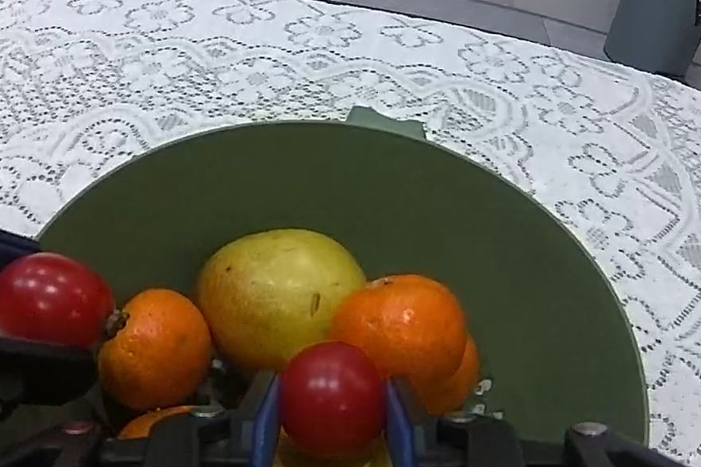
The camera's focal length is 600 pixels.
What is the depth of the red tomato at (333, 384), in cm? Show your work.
Physical size ≈ 2.8 cm
Opposite edges: (333, 342), (333, 457)
Size in pixels = 457 - 342 = 115 px
Distance = focal length × physical size / size in pixels = 600 × 2.8 / 115 = 14.6 cm
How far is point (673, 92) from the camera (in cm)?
47.1
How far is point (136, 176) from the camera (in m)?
0.21
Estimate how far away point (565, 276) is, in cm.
20.0
